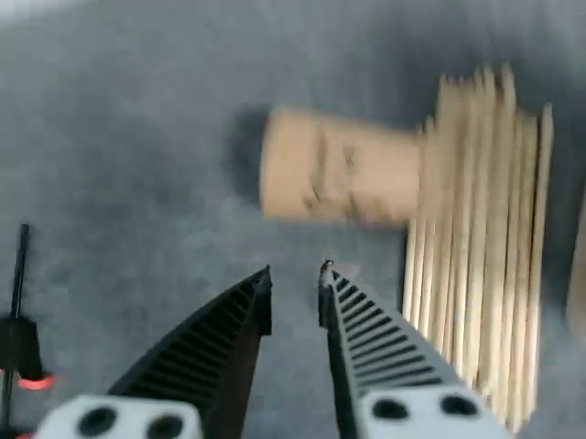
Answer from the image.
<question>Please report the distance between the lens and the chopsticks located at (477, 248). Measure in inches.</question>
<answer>10.2 in</answer>
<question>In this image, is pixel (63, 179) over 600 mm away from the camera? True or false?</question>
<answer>false</answer>
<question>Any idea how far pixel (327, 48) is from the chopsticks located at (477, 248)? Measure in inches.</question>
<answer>6.8 in</answer>
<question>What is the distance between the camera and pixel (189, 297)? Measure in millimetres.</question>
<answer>307 mm</answer>
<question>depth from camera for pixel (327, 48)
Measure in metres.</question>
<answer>0.299 m</answer>
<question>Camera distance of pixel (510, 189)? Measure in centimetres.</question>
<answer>25.7 cm</answer>
